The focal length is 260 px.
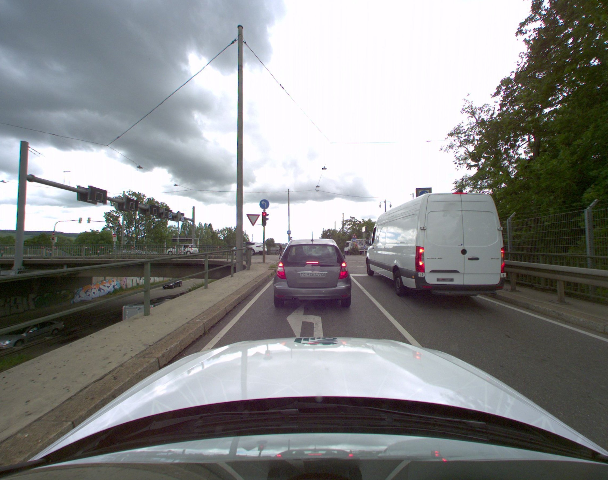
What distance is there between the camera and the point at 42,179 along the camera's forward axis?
1913 cm

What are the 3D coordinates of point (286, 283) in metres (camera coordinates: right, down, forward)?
(-0.36, 0.92, 5.66)

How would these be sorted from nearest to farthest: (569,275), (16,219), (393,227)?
(569,275)
(393,227)
(16,219)

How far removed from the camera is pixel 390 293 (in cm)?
728

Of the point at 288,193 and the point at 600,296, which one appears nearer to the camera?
the point at 600,296

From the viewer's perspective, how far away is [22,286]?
31.4 metres

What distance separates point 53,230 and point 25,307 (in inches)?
782

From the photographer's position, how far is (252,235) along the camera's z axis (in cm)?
4200

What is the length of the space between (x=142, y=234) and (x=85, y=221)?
105 ft

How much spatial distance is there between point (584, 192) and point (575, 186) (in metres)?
2.96

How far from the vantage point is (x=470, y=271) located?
530cm

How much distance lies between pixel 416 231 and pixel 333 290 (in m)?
2.34

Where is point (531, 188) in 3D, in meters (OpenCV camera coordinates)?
(9.08, -2.02, 10.01)

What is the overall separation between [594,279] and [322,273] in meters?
5.12

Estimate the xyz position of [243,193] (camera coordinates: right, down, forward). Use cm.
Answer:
(-283, -218, 1235)

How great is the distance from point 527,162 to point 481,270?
8.57 metres

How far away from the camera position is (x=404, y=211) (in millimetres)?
7021

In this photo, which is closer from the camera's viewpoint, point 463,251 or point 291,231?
point 463,251

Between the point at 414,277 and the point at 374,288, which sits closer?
the point at 414,277

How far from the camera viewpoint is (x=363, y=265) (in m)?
16.4

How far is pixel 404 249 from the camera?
6.60m

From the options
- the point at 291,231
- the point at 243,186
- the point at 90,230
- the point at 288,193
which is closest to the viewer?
the point at 243,186

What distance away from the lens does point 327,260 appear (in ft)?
20.0
